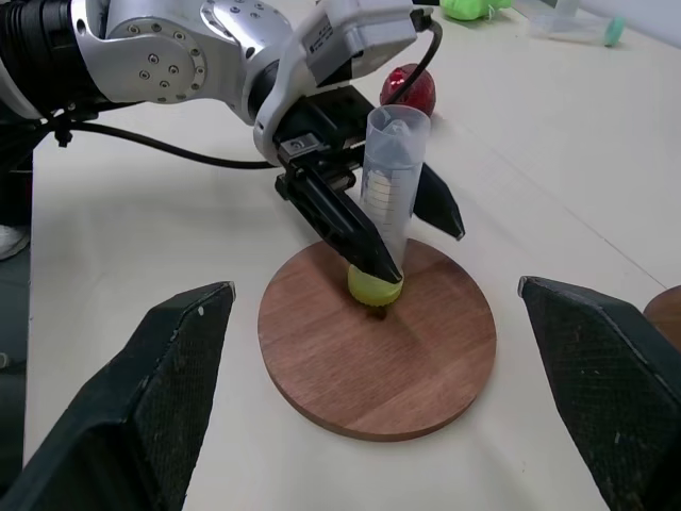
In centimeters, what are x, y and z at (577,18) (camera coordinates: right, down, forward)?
(36.3, -35.9, 63.8)

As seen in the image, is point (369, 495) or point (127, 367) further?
point (369, 495)

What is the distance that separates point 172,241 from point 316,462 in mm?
189

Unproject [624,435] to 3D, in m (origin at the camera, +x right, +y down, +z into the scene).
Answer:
(0.045, 0.028, 0.066)

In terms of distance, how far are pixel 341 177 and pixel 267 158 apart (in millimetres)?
54

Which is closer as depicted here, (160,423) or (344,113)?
(160,423)

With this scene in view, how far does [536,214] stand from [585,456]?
30.3 cm

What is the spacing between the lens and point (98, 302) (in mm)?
277

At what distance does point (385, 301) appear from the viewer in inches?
10.02

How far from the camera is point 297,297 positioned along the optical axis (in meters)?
0.264

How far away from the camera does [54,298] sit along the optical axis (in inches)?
10.99

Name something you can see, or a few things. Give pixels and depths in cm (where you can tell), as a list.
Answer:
- upright clear plastic tube (391, 169)
- yellow cap (376, 285): 24.4 cm

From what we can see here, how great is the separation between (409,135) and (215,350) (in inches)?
4.99

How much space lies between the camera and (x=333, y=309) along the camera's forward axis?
259mm

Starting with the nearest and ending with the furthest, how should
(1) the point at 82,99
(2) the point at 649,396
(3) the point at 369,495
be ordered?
1. (2) the point at 649,396
2. (3) the point at 369,495
3. (1) the point at 82,99

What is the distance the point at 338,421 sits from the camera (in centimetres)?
21.3

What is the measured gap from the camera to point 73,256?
30.4 cm

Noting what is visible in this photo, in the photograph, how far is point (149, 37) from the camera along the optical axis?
0.231 m
